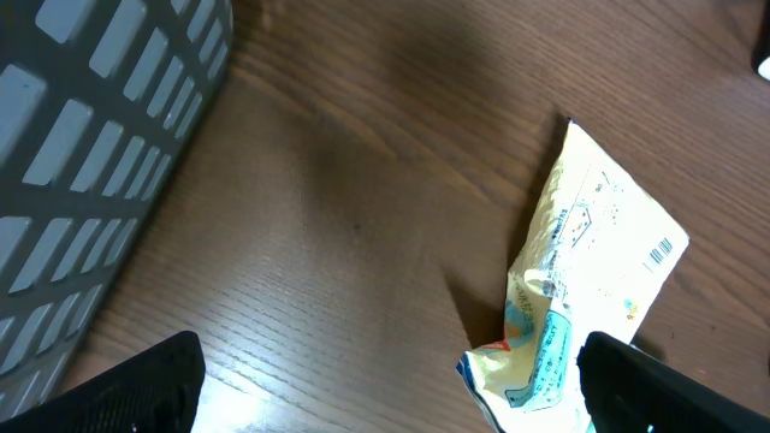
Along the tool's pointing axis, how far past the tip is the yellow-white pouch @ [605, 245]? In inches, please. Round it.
Roughly 6 in
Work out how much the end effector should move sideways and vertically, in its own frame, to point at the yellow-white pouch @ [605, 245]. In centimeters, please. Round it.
14 cm right, 5 cm down
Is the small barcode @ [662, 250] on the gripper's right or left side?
Right
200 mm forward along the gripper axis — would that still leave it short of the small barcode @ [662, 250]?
No
